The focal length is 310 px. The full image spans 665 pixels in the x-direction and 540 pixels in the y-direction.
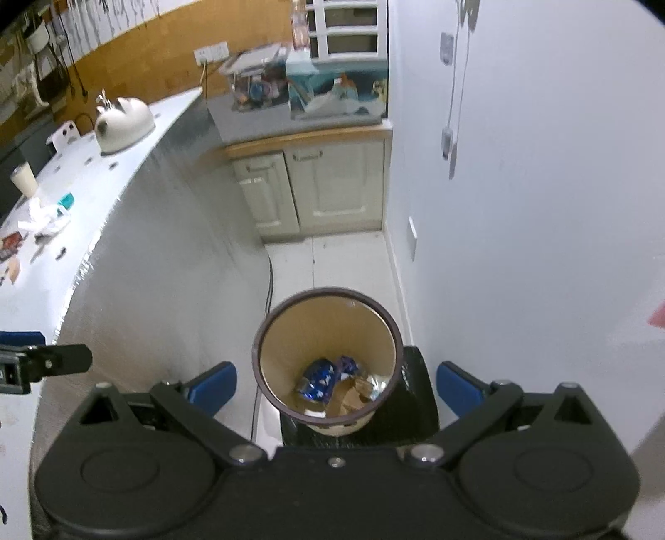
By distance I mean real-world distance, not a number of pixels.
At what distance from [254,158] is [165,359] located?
750 millimetres

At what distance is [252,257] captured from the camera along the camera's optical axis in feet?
3.415

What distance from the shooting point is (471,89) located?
343 mm

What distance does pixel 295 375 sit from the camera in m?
0.669

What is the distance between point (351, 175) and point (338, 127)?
8.10 inches

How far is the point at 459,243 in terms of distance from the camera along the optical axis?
0.509 m

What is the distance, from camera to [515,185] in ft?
0.992

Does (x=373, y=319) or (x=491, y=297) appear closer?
(x=491, y=297)

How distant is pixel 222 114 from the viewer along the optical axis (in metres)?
1.053

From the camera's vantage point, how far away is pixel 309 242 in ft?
4.395

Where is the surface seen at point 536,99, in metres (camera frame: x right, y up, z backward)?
(0.196, 0.188, -0.218)

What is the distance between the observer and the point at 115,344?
37.3cm

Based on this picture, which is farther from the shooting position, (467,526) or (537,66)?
(537,66)

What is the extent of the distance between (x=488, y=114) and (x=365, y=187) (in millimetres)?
842

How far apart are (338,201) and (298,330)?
0.729 m

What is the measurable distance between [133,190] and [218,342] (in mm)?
422

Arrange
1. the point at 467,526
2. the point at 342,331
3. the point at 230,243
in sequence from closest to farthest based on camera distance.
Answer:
the point at 467,526 < the point at 342,331 < the point at 230,243

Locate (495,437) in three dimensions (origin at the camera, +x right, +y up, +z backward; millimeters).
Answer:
(34, -33, -56)

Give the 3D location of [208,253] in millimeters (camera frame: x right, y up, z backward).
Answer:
(-332, 87, -729)

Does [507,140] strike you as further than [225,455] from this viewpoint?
Yes

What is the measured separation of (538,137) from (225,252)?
79.5 cm

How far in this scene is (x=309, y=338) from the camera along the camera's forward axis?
0.644m

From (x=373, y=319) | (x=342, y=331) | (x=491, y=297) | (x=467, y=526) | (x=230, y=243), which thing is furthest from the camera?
(x=230, y=243)
